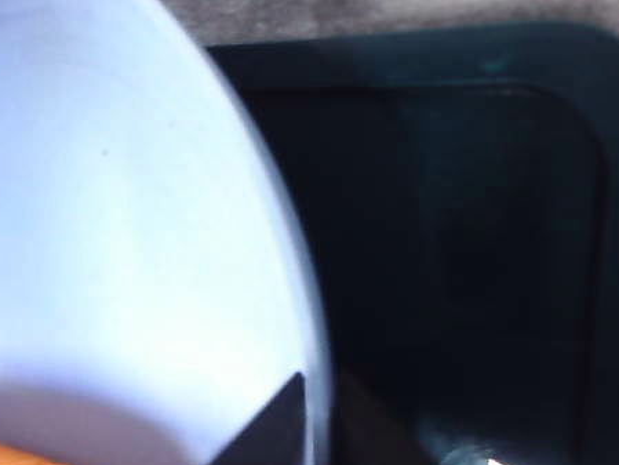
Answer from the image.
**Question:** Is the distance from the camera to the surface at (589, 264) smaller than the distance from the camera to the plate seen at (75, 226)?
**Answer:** yep

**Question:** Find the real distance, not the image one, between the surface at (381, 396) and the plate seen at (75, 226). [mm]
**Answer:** Approximately 93 mm.

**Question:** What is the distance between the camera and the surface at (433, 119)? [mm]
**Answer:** I'd estimate 121 mm.

